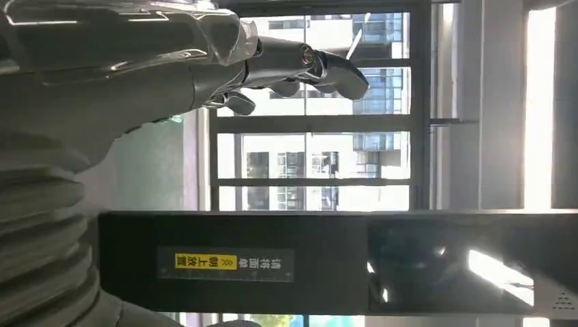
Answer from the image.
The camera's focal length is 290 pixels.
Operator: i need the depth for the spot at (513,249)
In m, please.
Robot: 0.385
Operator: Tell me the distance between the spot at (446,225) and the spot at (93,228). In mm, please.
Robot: 507
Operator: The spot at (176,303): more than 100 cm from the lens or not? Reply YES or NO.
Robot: NO
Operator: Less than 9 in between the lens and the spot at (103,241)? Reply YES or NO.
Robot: NO
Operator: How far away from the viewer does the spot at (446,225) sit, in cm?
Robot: 39.0
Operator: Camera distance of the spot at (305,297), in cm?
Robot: 38.8
